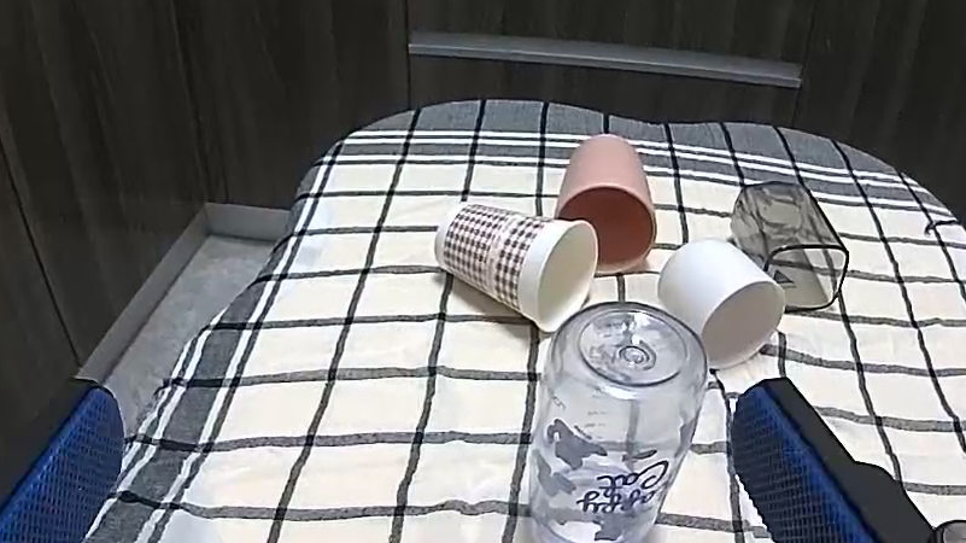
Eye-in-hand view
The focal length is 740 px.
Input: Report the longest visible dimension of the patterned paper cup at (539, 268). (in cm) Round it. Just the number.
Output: 11
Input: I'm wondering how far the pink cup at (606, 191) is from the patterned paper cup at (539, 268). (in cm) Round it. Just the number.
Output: 9
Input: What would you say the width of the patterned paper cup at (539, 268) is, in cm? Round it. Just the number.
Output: 6
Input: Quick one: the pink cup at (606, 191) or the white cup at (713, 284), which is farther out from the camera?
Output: pink cup
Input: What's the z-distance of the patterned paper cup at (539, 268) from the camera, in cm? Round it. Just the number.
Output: 44
